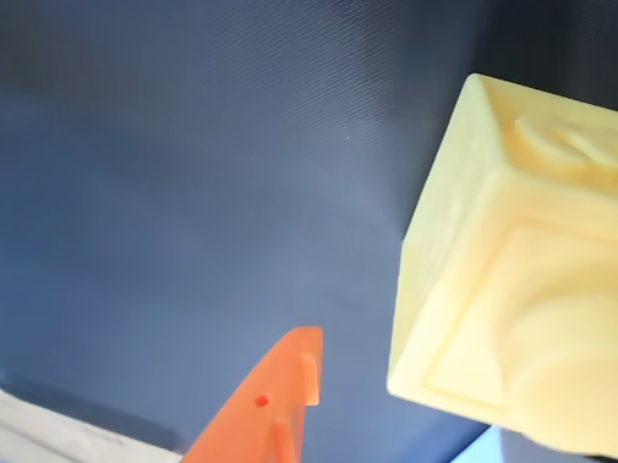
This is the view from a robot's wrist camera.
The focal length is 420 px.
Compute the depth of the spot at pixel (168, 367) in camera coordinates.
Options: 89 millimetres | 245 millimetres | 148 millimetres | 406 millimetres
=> 245 millimetres
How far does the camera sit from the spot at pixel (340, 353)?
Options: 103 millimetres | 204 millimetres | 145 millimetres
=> 204 millimetres
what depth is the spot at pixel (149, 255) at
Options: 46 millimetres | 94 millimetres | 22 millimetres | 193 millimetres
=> 193 millimetres
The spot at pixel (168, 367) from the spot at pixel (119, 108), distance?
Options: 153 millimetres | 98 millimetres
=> 153 millimetres
